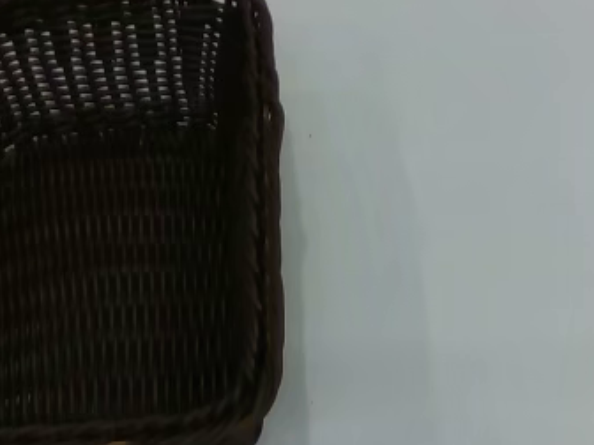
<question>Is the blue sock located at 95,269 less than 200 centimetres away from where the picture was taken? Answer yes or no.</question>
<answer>I can't spot any blue sock.</answer>
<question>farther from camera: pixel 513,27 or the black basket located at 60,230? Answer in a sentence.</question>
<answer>Seen from the camera, of pixel 513,27 and the black basket located at 60,230 the further one is pixel 513,27.</answer>
